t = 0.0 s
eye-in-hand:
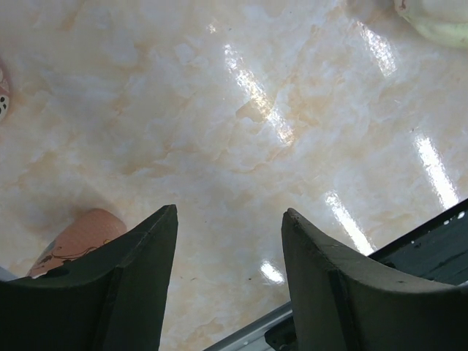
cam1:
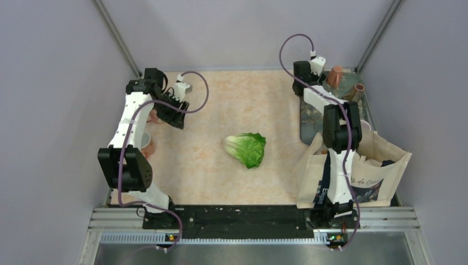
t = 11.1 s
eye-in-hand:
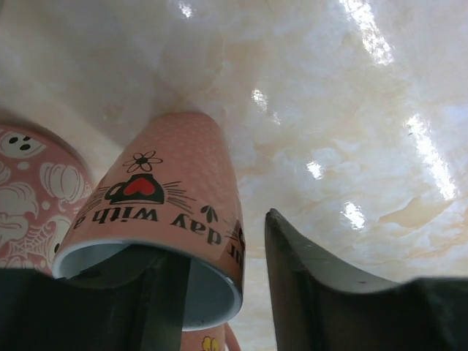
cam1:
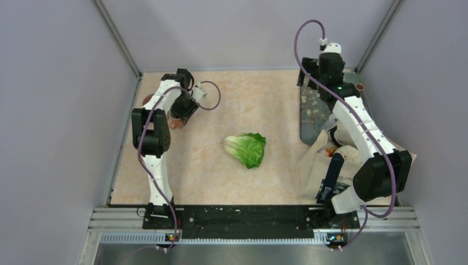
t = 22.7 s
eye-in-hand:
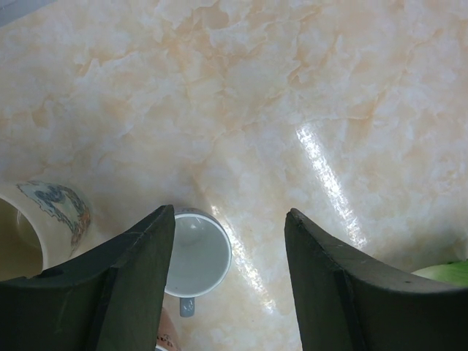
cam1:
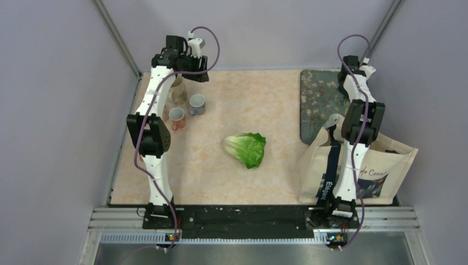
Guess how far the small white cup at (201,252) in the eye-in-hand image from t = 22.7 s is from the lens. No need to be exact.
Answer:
26 cm.
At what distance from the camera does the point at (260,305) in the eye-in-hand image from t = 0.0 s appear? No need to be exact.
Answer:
41 cm.
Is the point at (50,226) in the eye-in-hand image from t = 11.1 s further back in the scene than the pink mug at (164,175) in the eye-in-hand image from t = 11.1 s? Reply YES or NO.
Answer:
YES.
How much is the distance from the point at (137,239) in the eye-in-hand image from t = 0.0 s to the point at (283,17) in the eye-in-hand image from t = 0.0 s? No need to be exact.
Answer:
23 cm.
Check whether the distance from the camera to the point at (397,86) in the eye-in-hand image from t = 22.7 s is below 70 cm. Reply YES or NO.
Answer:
YES.
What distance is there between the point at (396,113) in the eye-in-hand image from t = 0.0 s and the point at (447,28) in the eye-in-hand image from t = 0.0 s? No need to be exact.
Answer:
10 cm.
